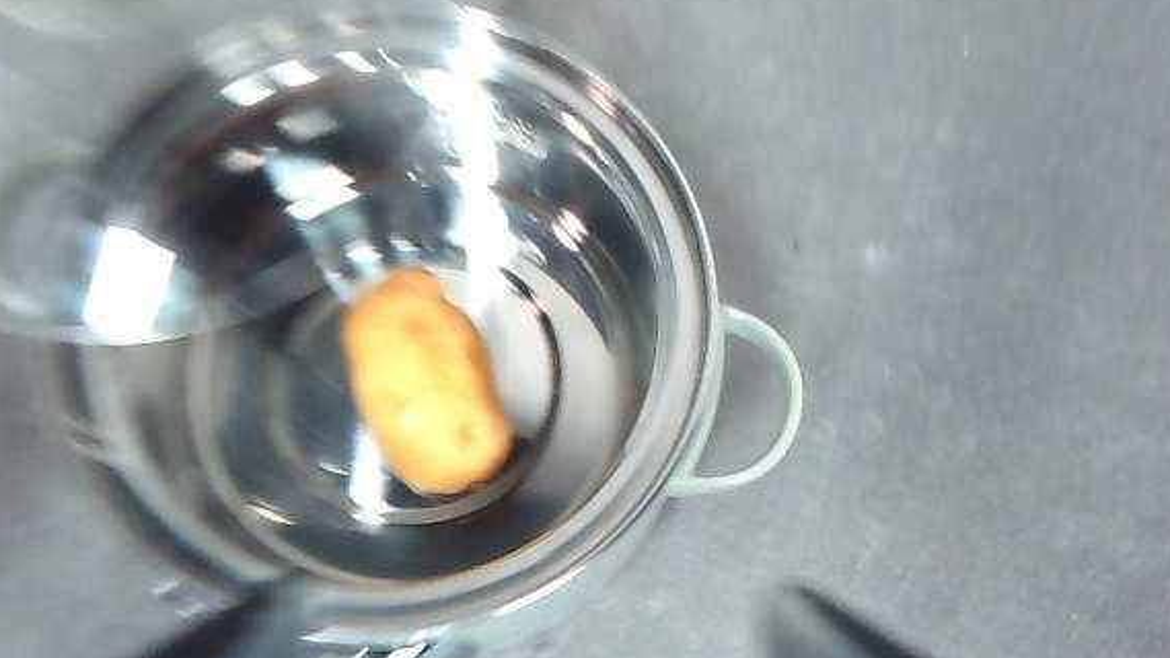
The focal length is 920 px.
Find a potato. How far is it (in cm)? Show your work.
Position in the image: (424, 379)
Endpoints: (387, 274), (460, 493)
Apparent span = sqrt((460 - 387)^2 + (493 - 274)^2) = 231 px
True span ≈ 9.1 cm
Distance from the camera = focal length * true span / apparent span = 920 * 9.1 / 231 = 36.2 cm
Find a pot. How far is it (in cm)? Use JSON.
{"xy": [702, 332], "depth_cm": 32.6}
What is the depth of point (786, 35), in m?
0.512
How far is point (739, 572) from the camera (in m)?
0.438
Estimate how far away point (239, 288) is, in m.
0.402
